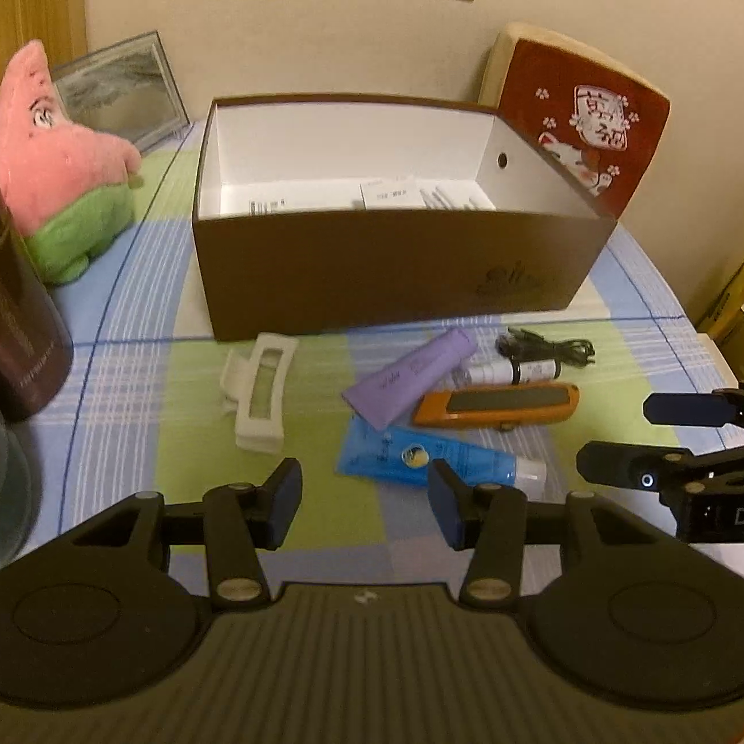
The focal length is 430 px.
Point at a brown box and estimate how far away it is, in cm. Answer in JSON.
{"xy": [298, 249], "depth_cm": 27.1}
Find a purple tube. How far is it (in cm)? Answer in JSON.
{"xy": [384, 394], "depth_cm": 31.0}
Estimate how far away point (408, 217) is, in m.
0.27
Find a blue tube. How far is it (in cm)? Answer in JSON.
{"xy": [397, 453], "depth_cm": 28.7}
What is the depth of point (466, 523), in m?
0.10
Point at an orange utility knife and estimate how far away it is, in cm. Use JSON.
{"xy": [505, 406], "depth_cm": 30.7}
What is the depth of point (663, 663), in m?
0.04
